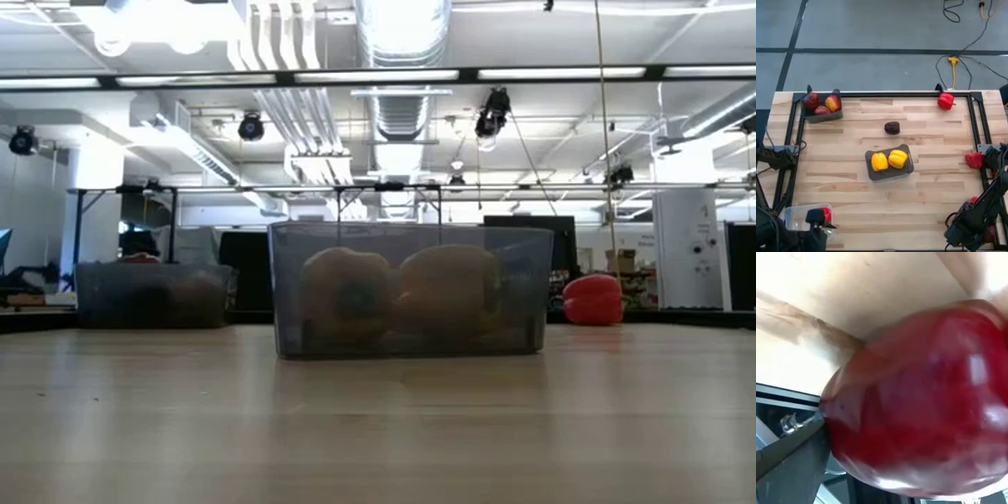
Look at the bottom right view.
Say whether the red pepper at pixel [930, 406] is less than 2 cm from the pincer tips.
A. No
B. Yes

A

